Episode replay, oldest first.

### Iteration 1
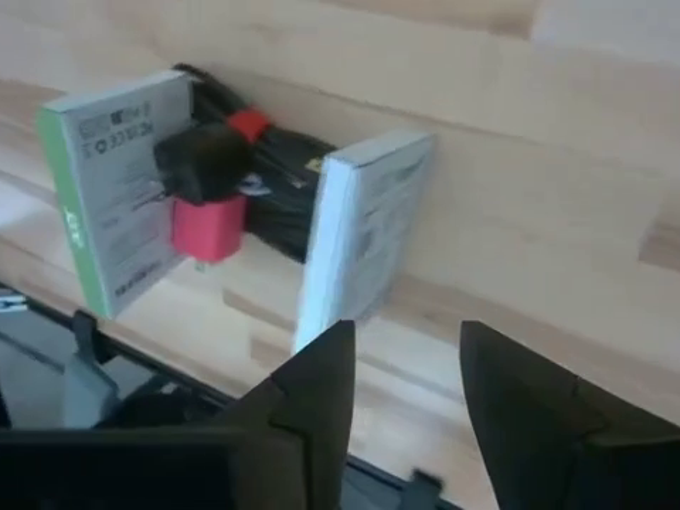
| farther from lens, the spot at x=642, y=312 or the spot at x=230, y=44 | the spot at x=230, y=44 |
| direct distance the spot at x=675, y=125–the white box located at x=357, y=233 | 14.9 centimetres |

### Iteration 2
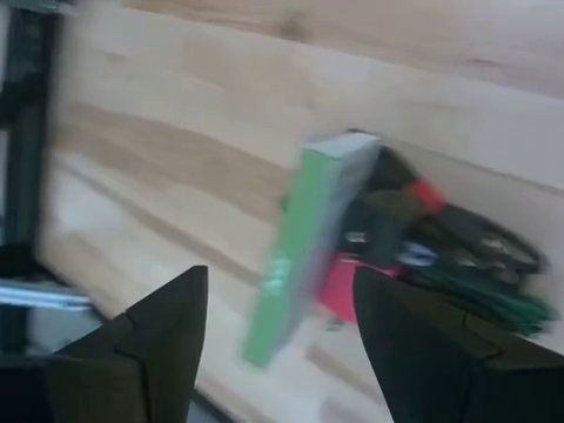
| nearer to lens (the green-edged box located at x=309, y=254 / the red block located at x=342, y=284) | the green-edged box |
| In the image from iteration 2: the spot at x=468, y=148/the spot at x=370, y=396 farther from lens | the spot at x=370, y=396 |
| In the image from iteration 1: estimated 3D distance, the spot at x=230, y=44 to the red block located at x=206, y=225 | 11.1 centimetres |
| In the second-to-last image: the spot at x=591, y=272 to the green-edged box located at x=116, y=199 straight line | 24.6 centimetres |
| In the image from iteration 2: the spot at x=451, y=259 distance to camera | 22.1 centimetres |
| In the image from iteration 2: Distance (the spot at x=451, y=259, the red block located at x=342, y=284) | 6.2 centimetres |
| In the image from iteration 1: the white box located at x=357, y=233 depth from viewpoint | 19.9 centimetres |
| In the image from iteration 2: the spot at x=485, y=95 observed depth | 22.7 centimetres |
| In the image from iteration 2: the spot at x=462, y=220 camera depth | 22.1 centimetres |
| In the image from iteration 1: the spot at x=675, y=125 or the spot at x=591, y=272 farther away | the spot at x=591, y=272 |
